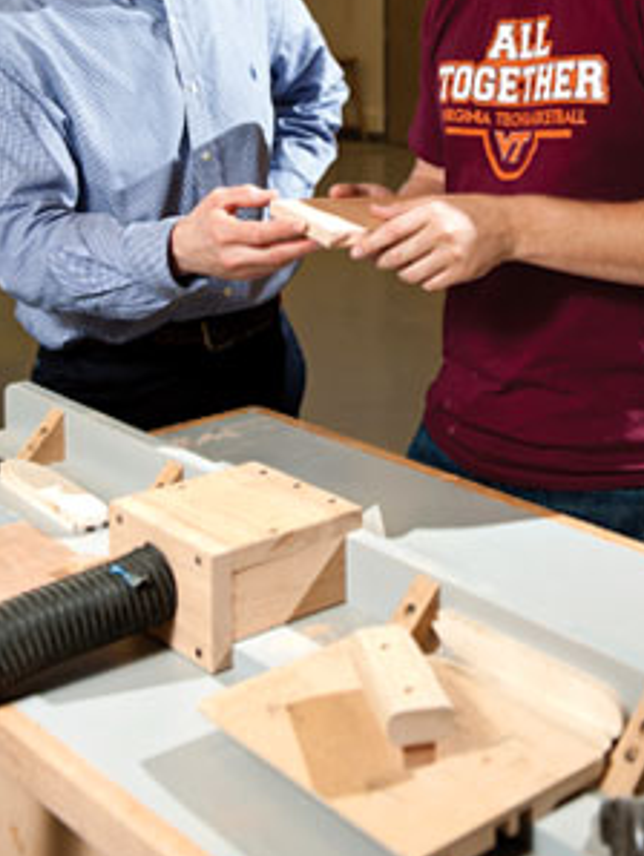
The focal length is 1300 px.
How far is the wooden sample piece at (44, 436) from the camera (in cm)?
191.2
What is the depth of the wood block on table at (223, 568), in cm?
135.1
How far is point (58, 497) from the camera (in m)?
1.713
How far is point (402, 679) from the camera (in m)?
1.072
